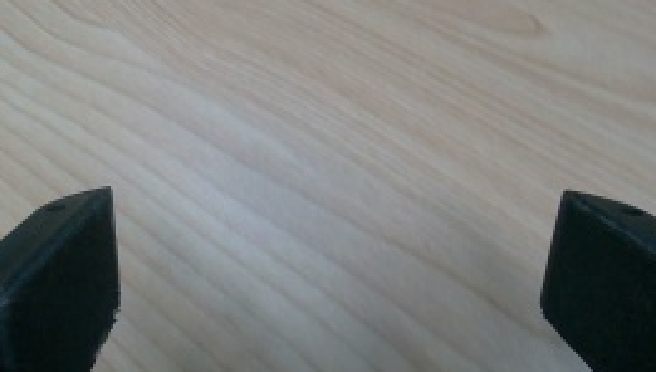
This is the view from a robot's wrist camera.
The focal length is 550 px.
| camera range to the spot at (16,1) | 6.8 in. |
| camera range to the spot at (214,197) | 5.6 in. |
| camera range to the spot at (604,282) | 3.4 in. |
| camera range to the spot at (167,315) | 4.9 in. |
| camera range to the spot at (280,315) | 5.0 in. |
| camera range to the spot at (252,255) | 5.3 in. |
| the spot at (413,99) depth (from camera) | 6.5 in. |
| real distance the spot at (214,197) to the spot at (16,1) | 4.0 in. |
